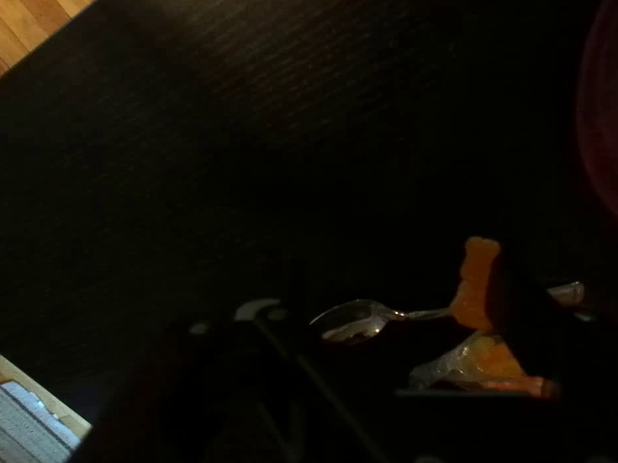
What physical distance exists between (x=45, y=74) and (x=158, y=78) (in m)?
0.057

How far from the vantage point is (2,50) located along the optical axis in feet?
3.528

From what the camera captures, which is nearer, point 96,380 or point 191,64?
point 191,64

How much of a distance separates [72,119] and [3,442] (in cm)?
214.1

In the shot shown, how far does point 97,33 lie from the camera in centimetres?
22.0

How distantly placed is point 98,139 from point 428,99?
166 millimetres

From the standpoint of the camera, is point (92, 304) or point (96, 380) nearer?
point (92, 304)

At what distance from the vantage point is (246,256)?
28.1cm

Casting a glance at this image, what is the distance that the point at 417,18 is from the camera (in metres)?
0.201

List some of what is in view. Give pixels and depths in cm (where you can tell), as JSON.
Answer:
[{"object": "spoon", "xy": [356, 322], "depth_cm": 28.5}, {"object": "orange gummy bear", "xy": [475, 285]}, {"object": "desk", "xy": [144, 212], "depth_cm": 27.3}]

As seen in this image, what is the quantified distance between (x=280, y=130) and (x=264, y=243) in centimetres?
6.9

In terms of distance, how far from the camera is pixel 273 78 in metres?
0.222

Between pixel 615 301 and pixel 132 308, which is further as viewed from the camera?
pixel 132 308

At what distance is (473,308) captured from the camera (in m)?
0.169

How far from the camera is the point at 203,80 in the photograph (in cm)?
22.6

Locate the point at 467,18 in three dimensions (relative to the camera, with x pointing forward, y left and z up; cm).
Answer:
(19.9, -6.5, 8.7)

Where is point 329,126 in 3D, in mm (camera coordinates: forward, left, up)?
(232, -10, 50)

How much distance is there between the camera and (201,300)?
0.306m
